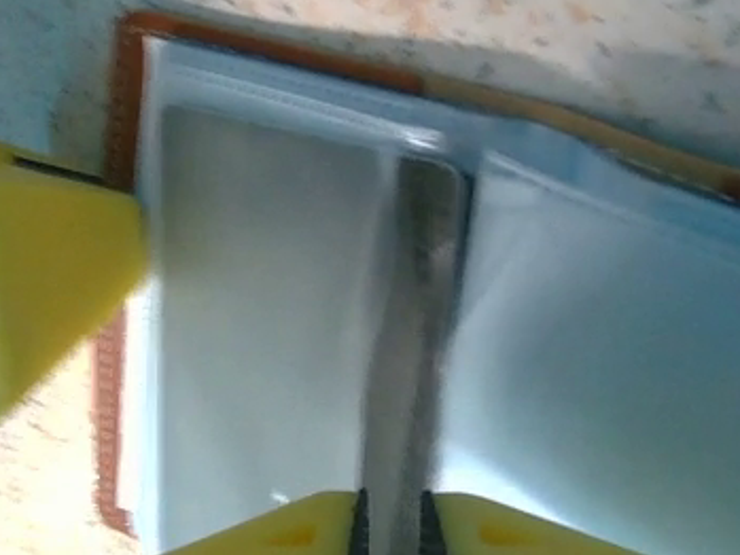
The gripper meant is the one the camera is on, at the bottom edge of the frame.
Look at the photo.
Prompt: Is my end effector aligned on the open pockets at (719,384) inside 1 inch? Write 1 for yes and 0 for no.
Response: 0

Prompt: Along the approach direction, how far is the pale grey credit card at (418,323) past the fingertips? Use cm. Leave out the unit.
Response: 3.0

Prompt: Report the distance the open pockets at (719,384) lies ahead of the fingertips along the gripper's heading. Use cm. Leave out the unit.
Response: 0.8

